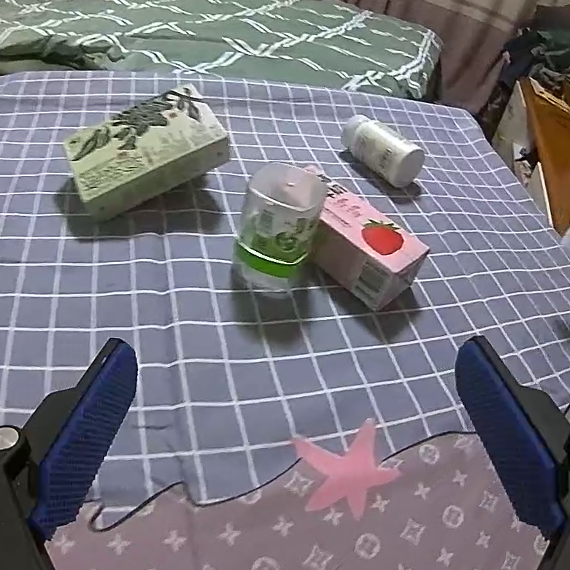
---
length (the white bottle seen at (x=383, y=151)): 3.6 inches
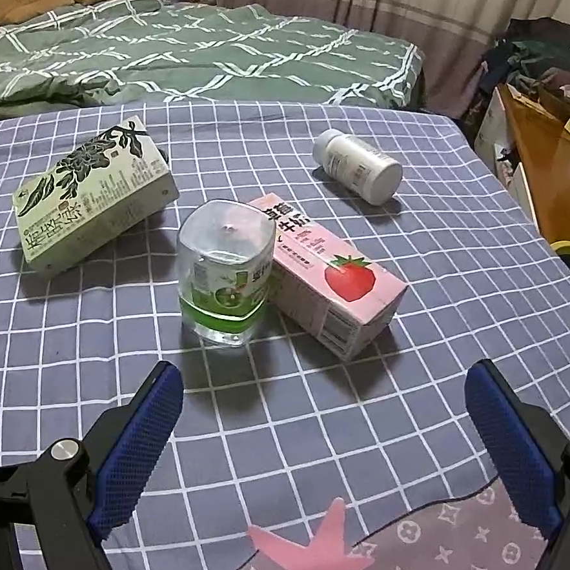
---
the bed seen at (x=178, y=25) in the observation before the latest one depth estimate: 51.1 inches
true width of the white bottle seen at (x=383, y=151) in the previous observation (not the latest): 1.9 inches
